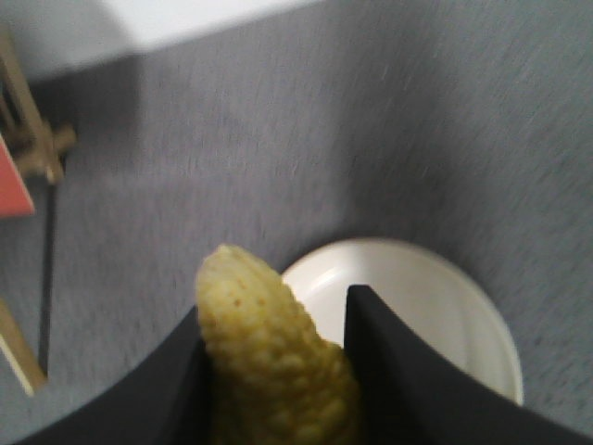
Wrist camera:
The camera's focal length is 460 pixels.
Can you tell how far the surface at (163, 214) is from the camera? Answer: ~461 mm
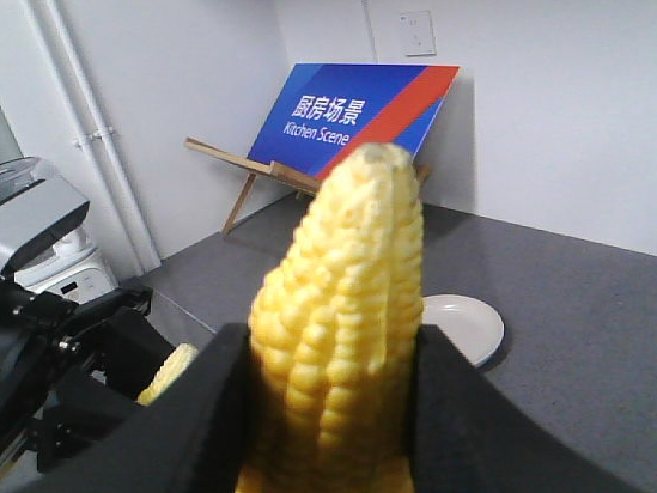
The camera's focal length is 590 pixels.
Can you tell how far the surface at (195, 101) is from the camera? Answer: ~1424 mm
